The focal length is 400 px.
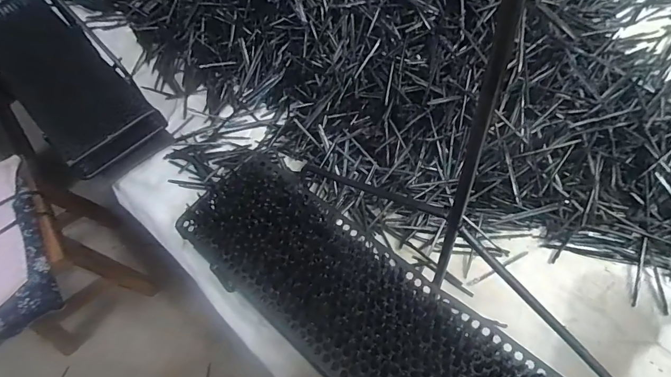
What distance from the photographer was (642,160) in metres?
0.519

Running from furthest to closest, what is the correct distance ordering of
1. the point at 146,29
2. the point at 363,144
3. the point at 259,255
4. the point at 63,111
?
1. the point at 63,111
2. the point at 146,29
3. the point at 363,144
4. the point at 259,255

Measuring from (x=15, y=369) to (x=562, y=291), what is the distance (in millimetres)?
1164

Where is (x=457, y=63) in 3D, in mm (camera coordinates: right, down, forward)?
(180, -183, 576)

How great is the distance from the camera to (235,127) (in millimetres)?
687

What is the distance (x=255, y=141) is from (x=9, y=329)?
0.584 metres

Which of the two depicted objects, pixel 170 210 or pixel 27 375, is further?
pixel 27 375

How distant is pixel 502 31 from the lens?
0.193 m

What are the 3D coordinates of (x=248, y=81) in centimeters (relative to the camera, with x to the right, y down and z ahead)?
(-15.6, -19.3, 72.8)

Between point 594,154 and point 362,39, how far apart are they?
36.3 cm

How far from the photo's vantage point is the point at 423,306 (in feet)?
1.347

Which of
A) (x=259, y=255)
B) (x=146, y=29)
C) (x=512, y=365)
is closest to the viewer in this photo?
(x=512, y=365)

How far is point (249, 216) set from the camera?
472mm

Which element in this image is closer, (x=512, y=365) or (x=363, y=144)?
(x=512, y=365)

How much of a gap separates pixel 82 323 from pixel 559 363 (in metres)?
1.030

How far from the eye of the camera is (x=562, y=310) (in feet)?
1.533

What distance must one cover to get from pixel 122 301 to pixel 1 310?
296 millimetres

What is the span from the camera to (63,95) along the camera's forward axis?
1.029 metres

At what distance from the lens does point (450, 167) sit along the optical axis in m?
0.550

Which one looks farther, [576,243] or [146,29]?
[146,29]

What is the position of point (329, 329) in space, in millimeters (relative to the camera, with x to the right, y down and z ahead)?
(-5, 145, 408)

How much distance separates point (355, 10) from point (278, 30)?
13.9 cm

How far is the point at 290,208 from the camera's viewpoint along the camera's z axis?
0.477 metres
